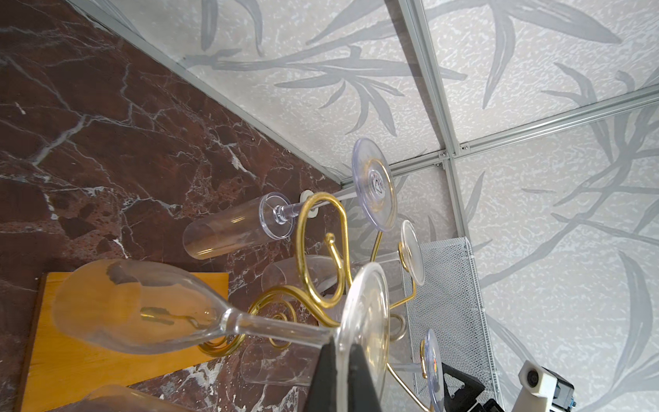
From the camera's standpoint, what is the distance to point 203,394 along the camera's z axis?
0.398 meters

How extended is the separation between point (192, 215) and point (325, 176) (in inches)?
18.57

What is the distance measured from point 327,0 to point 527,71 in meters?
0.447

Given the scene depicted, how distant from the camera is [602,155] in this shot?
0.617 meters

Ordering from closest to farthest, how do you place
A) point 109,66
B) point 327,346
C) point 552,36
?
1. point 327,346
2. point 109,66
3. point 552,36

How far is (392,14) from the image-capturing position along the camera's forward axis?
0.428m

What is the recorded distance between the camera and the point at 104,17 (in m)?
0.398

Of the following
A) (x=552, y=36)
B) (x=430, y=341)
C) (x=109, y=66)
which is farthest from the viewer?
(x=552, y=36)

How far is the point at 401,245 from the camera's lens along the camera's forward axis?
0.910 feet

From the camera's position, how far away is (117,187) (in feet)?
1.185

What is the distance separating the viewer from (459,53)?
495 mm

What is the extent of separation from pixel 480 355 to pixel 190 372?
25.43 inches

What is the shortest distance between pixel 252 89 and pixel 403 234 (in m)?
0.455

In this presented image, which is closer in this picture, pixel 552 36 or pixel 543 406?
pixel 543 406

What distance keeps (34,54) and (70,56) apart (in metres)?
0.033

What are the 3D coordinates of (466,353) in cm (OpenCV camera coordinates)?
(35.6, 35.6, 65.1)

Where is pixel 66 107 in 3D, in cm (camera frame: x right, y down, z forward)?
(-31.6, -11.0, 33.4)

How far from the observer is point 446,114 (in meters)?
0.593

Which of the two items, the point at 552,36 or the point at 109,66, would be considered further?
the point at 552,36

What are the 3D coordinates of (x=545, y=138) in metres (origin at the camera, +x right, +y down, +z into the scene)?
(0.597, -0.174, 0.691)

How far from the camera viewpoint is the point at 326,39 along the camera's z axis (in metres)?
0.467

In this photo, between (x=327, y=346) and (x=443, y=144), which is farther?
(x=443, y=144)

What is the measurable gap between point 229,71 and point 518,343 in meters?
0.877
